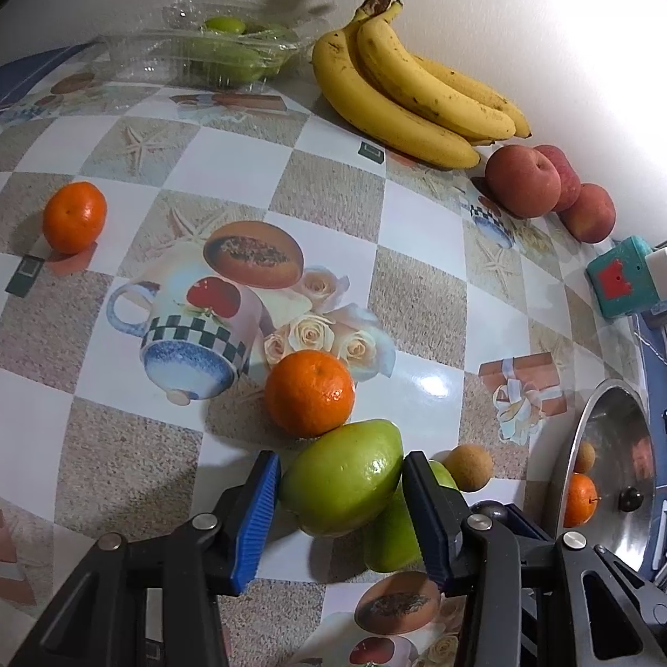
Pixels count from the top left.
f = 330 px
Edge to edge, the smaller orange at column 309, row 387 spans 3.6cm.
